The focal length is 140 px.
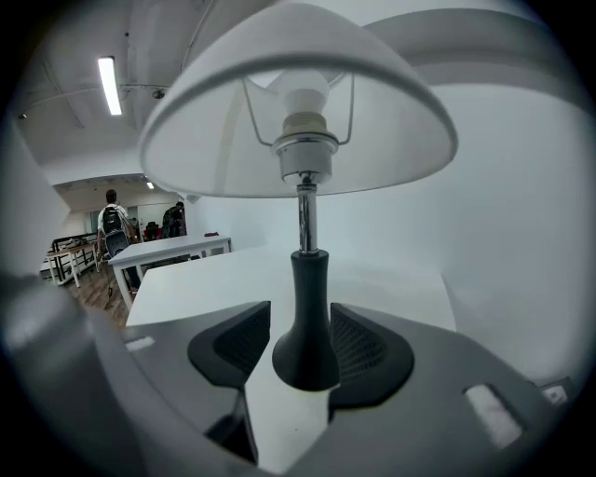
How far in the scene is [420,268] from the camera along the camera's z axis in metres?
0.296

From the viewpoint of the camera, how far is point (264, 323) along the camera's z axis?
0.302 feet

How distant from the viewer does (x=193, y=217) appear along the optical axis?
8.141 ft

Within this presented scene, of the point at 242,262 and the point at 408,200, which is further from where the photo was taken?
the point at 242,262

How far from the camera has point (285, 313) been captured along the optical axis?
0.226m

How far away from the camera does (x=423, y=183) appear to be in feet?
0.882

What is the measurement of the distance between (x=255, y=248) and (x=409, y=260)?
0.650 meters

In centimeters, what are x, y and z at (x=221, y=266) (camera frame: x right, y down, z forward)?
(-27.7, 11.4, 45.2)

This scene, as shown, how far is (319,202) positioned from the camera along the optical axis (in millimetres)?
496

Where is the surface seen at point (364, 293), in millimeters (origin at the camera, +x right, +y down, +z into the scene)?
(136, 125, 268)

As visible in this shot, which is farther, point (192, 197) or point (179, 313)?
point (192, 197)

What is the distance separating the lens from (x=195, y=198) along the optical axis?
224.8cm

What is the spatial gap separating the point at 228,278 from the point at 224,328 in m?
0.356

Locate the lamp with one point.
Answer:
[303, 158]

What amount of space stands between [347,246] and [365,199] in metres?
0.156

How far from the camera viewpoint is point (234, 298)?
0.270 m

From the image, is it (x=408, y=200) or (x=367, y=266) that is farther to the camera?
(x=367, y=266)

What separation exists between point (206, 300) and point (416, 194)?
0.551 meters
